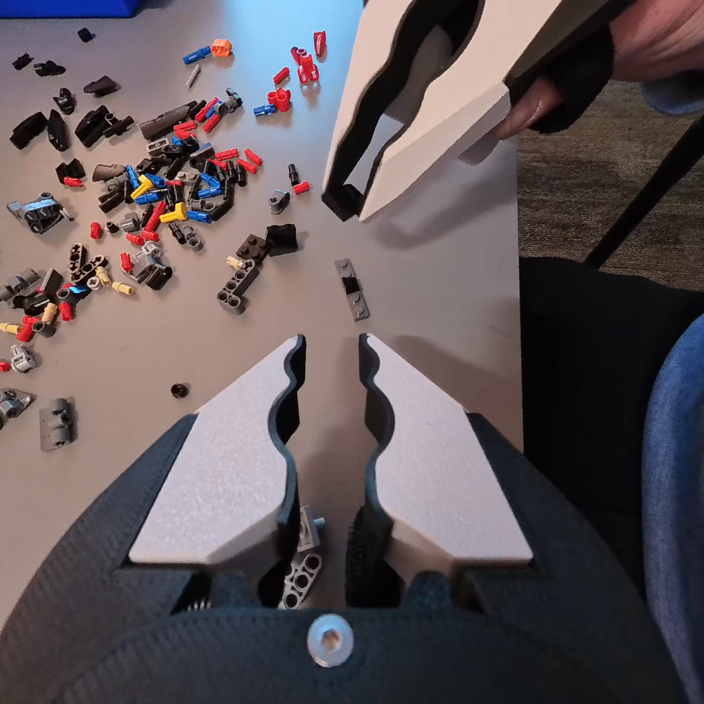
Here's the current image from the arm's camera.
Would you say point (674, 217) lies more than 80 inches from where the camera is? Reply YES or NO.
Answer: NO
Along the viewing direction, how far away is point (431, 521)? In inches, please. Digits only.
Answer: 2.6
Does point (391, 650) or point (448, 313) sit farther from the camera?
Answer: point (448, 313)
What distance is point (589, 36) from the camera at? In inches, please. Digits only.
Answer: 5.3
